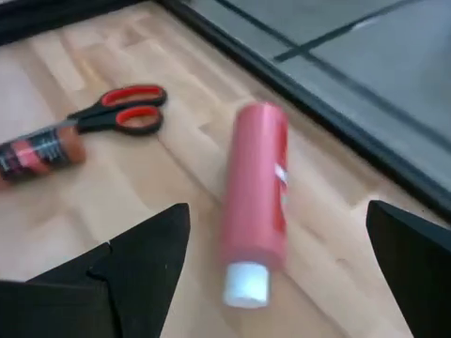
Determine the vertical component, in the gripper camera image, of the red paint tube at pixel (253,238)'s offset from the gripper's pointing line. Roughly is fine. Tell me briefly. -> It's 6 cm down.
displacement to the red scissors at pixel (130,103), fingertip origin, gripper axes
Roughly is fine. Tell me briefly. -> About 15 cm left, 1 cm up and 23 cm forward.
Which way should I jog the tool to line it up with the red paint tube at pixel (253,238), left or right? Tell me briefly. -> Left, judging by the image.
Distance of the red paint tube at pixel (253,238) from the lens? Roughly is fine. Tell me briefly. -> 20 cm from the camera.
